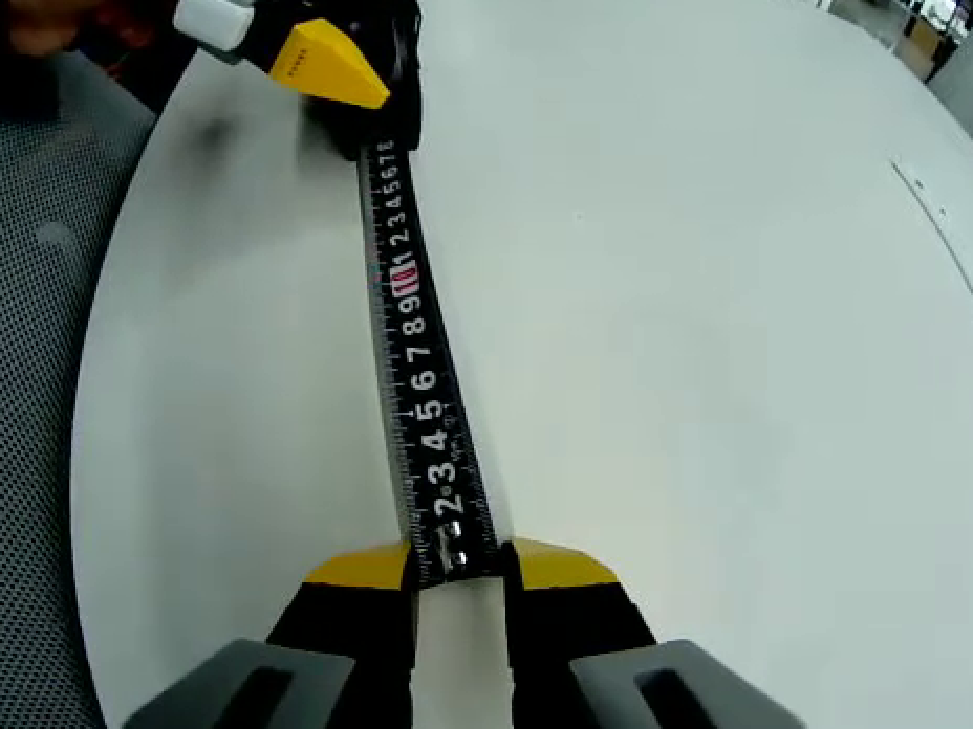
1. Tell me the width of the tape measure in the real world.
0.024 meters
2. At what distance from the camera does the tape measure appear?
0.124 meters
